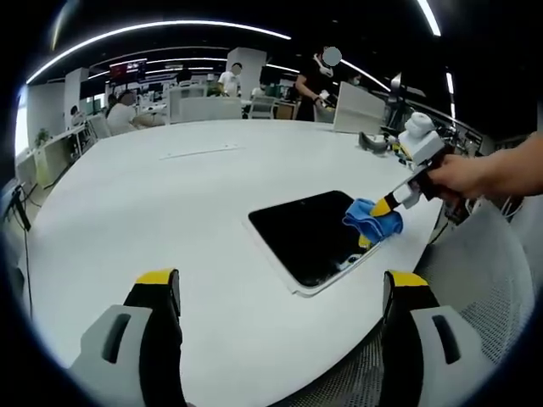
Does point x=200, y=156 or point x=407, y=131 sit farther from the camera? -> Point x=200, y=156.
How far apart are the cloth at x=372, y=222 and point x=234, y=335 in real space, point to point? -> 26.0cm.
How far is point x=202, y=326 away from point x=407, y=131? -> 37.6cm.
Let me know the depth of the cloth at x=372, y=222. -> 27.2cm.
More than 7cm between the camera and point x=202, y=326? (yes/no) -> Yes.
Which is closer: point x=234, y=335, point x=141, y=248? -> Point x=234, y=335.
